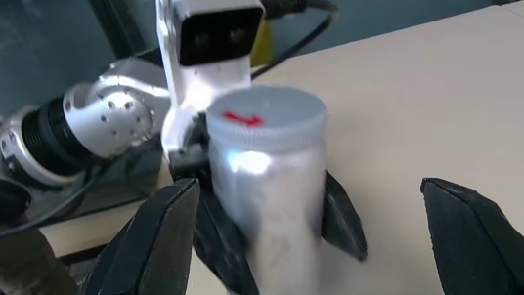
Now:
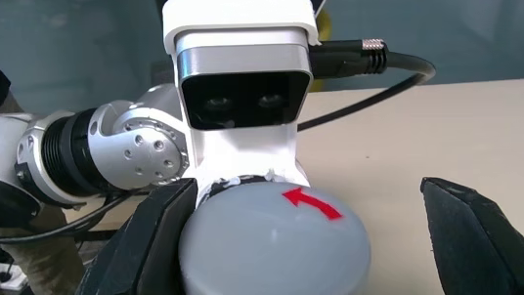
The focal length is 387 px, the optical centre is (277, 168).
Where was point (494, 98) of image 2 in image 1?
[432, 36]
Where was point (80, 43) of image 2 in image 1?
[24, 64]
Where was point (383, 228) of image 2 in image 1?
[350, 164]
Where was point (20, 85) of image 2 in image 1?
out of view
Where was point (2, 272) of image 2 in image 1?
out of view
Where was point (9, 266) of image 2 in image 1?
out of view
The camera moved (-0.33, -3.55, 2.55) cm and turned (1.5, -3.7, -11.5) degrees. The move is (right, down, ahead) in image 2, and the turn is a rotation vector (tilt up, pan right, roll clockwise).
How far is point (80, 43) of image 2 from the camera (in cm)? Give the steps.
Same point in image 1: (24, 64)
Lens distortion: small
With the camera's turn undone = (24, 64) rotated by (-1.5, 3.7, 11.5) degrees = (83, 35)
Disparity in y = 35 - 43 = -8 px, too small to triangulate
Depth by eye: about 113.6 cm
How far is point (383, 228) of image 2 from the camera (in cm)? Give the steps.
Same point in image 1: (350, 164)
Lens distortion: small
With the camera's turn undone = (350, 164) rotated by (-1.5, 3.7, 11.5) degrees = (374, 191)
Disparity in y = 191 - 228 = -37 px
Pixels from centre = 191 - 168 = 23 px
Depth = (focal length * move down - pixels from centre * move ahead) / disparity = (387 * (-3.55) - 23 * 2.55) / (-37) = (-1373.85 - 58.65) / (-37) = -1432.5 / (-37) = 38.7 cm
